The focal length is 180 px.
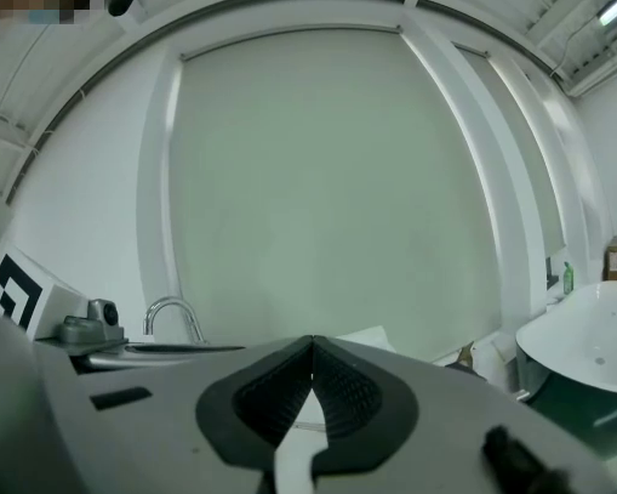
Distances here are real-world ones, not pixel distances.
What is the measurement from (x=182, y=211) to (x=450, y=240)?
1235 mm

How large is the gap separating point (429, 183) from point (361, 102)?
521mm

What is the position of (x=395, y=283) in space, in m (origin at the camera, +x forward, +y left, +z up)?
(0.710, -0.362, -0.151)

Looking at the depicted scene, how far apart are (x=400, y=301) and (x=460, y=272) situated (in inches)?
13.55

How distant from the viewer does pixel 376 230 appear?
28.35 inches

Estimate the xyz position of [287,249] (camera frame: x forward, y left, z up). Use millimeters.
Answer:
(717, 81, -10)

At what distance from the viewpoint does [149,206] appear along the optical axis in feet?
2.08

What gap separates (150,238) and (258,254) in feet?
1.54

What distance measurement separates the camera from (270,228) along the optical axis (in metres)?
0.72

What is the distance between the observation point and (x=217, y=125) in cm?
75.4

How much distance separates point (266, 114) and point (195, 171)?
0.43 meters

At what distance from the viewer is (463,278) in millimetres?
711

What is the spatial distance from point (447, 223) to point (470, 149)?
498mm

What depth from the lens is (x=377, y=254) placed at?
715mm

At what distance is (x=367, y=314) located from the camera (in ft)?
2.31

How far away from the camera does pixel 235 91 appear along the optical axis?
0.77 metres

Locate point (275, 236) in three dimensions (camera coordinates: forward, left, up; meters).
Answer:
(0.721, 0.130, 0.043)

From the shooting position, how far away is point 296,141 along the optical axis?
742 mm

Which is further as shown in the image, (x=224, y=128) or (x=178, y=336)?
(x=224, y=128)

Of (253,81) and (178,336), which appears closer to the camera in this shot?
(178,336)
